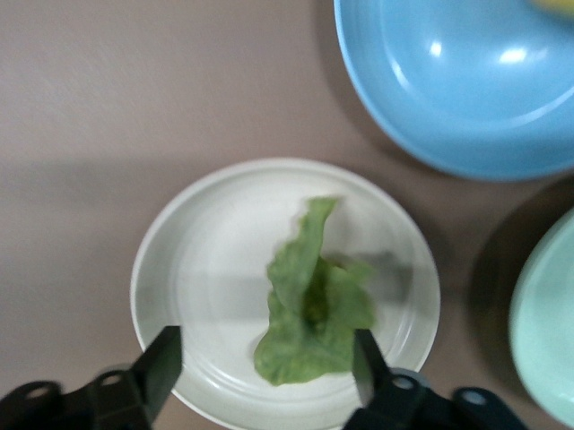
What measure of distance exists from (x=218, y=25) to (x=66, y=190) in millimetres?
146

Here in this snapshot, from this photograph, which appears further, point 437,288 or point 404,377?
point 437,288

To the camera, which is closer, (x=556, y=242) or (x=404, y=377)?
(x=404, y=377)

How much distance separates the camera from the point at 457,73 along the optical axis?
20.1 centimetres

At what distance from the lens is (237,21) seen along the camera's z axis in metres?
0.203

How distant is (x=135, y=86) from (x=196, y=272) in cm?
12.4

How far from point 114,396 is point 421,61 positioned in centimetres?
21.5

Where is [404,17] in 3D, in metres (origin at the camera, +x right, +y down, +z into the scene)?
(0.065, -0.113, 0.194)

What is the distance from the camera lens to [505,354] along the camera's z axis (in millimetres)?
251

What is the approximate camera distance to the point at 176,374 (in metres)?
0.147

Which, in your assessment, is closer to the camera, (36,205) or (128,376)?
(128,376)

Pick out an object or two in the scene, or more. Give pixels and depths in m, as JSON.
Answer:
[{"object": "lettuce", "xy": [309, 299], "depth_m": 0.222}, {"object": "beige plate", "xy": [189, 269], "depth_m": 0.231}]

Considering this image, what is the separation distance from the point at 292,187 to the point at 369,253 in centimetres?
6.5

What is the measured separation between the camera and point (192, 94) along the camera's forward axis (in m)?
0.214

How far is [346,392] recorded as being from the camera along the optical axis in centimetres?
25.0

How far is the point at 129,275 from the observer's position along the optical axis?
0.804 feet

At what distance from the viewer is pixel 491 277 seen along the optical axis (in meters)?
0.237

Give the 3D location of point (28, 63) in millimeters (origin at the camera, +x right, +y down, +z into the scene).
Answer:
(-161, -96, 212)
